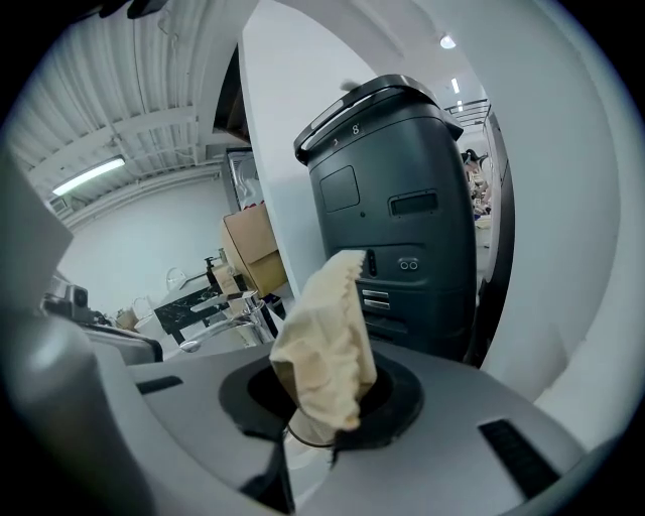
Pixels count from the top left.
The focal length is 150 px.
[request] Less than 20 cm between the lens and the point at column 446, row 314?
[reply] No.
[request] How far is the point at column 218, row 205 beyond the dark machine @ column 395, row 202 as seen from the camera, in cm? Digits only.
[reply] 226.4
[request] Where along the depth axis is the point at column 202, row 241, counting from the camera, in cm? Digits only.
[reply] 245.3
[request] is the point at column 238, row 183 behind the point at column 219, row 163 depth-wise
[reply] No.
